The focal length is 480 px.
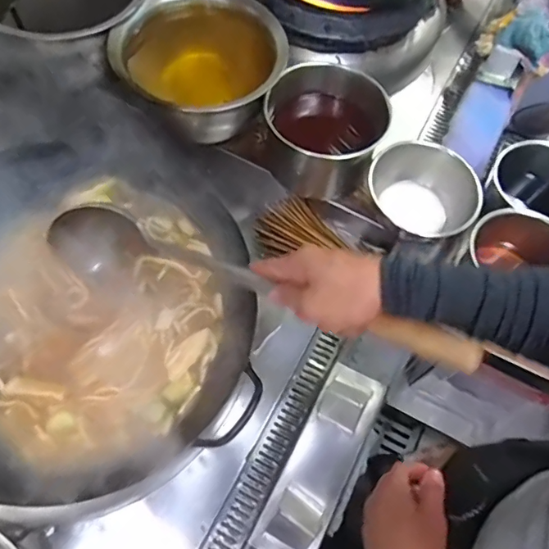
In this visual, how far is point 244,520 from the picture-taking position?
64.7 centimetres

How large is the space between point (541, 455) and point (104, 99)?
82.4 cm

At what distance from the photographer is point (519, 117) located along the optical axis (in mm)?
1706

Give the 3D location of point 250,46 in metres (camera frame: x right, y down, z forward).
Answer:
(-0.039, -0.371, 0.780)

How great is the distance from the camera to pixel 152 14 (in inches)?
28.56

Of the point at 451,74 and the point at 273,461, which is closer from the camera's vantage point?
the point at 273,461

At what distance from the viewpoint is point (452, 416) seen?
120.5 centimetres

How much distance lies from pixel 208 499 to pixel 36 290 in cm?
36.7

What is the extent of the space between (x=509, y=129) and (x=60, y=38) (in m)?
1.590

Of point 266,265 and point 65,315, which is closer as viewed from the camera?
point 266,265

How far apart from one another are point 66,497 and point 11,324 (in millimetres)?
239

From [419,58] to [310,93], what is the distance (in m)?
0.322

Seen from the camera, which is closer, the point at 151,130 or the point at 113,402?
the point at 113,402

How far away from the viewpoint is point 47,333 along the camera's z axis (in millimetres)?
614

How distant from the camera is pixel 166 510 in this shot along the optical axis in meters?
0.648

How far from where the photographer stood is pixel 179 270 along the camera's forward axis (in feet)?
2.164

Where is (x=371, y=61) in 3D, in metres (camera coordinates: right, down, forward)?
(0.185, -0.406, 0.914)

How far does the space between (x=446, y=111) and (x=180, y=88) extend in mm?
534

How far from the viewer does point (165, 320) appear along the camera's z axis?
0.630m

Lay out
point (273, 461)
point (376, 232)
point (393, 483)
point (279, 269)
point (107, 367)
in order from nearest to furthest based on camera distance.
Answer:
1. point (279, 269)
2. point (393, 483)
3. point (107, 367)
4. point (273, 461)
5. point (376, 232)

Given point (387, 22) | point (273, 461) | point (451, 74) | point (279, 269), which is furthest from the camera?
point (451, 74)

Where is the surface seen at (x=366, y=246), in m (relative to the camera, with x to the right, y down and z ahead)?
(0.159, -0.049, 0.827)

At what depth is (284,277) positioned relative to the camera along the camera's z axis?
46.9 cm
